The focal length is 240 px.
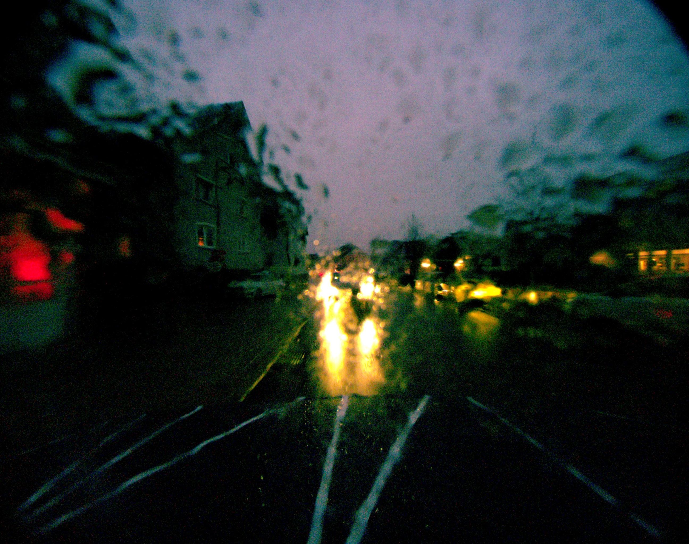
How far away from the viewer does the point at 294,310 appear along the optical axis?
34.6 feet

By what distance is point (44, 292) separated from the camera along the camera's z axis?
4.74 metres

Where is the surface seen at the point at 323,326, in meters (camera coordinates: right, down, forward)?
(-0.72, 1.64, 7.72)

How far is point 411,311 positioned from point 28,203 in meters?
10.5

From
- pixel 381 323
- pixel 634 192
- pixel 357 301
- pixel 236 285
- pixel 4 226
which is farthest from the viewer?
pixel 634 192

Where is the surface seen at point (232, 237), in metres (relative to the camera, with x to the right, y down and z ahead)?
(-6.70, -2.18, 14.25)

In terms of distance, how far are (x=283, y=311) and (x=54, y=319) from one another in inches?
246

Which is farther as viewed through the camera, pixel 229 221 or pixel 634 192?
pixel 634 192

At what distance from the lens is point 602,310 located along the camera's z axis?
216 inches

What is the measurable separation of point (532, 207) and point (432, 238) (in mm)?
59142

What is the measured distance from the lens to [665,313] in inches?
174

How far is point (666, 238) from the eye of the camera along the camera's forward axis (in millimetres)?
18553

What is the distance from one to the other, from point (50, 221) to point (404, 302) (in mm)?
12240

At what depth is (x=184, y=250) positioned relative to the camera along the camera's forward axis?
10.9m

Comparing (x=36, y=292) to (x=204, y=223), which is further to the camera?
(x=204, y=223)

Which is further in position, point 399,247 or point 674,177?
point 399,247

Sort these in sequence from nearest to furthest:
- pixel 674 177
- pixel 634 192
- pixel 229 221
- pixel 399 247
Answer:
1. pixel 229 221
2. pixel 674 177
3. pixel 634 192
4. pixel 399 247

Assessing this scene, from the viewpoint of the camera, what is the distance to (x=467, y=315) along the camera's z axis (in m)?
9.26

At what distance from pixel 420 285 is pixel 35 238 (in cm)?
1757

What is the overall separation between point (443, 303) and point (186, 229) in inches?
509

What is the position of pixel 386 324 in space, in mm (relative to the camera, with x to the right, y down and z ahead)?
(1278, 1572, 7709)

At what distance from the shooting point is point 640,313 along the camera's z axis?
15.7 ft

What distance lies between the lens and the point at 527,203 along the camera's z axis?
7.92 metres
